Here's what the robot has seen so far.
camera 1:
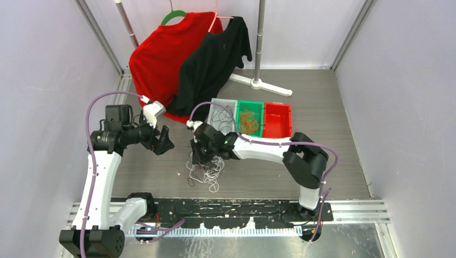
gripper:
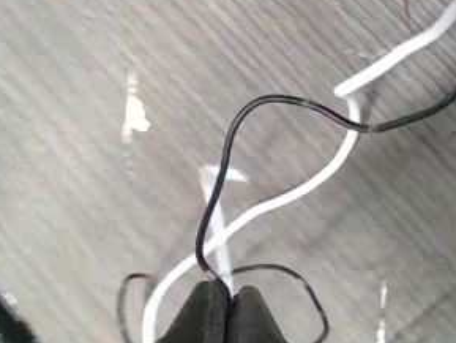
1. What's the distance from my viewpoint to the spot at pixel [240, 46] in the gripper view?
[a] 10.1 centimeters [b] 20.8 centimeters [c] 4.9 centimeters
[b]
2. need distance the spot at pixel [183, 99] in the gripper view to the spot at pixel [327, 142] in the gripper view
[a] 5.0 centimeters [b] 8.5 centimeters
[a]
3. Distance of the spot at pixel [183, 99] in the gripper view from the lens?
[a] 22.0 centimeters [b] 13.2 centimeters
[a]
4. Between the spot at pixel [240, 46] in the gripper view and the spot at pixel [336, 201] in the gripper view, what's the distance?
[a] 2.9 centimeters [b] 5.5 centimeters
[b]
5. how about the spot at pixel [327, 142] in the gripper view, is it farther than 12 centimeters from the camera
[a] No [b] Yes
[b]
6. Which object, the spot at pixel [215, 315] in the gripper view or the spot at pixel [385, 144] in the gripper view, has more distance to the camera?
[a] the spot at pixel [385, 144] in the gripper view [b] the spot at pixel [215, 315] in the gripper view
[a]
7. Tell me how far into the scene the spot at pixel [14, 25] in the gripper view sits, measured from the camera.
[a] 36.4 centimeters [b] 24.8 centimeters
[b]
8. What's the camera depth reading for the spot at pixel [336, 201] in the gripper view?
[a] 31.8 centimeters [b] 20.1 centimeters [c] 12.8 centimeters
[b]
